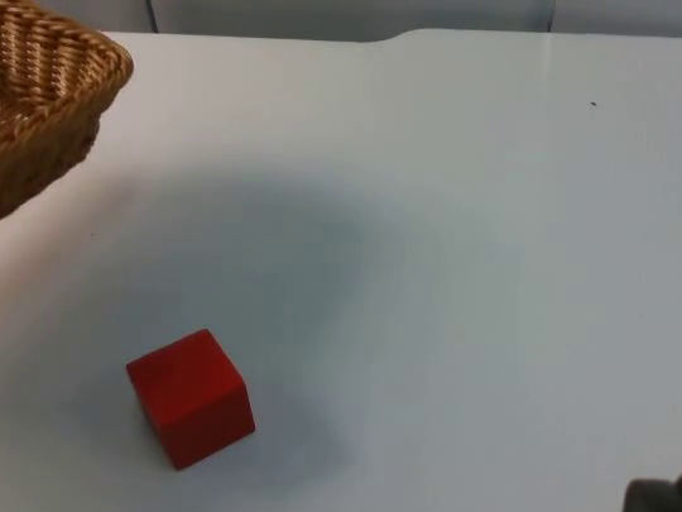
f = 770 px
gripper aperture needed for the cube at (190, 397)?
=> 2.1 inches
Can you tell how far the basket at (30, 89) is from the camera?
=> 18.9 inches
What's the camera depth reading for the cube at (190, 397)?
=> 16.2 inches
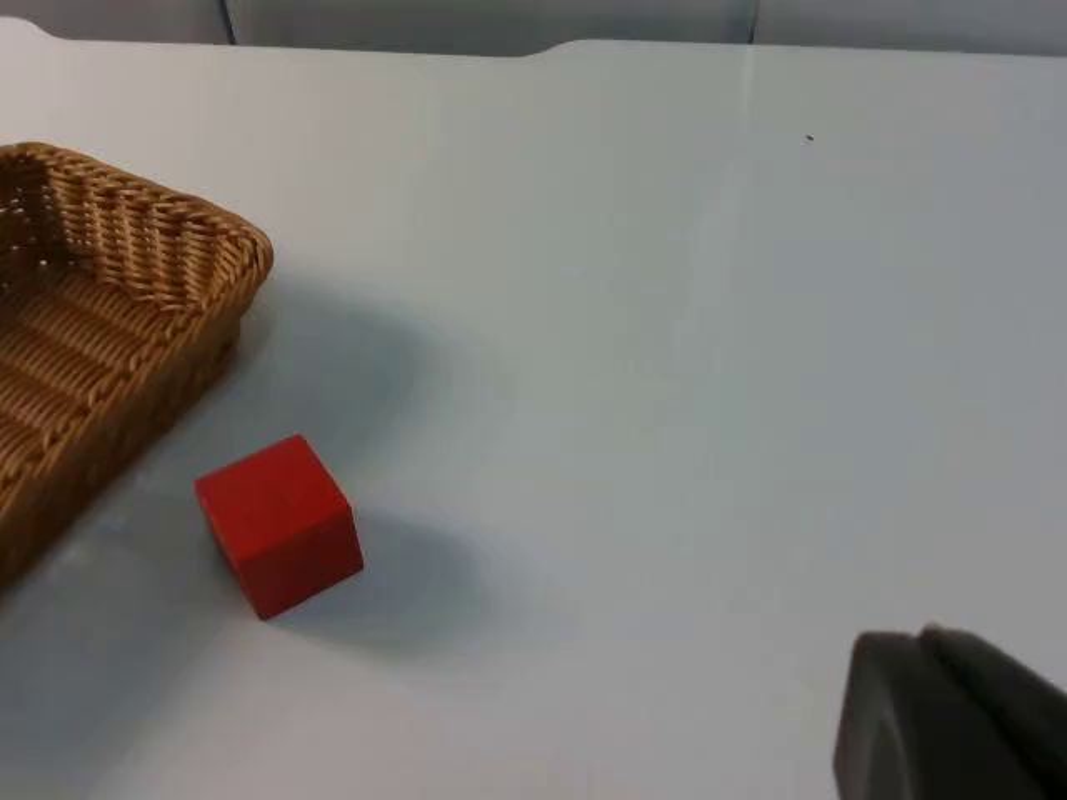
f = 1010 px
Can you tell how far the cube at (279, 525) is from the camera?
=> 16.2 inches
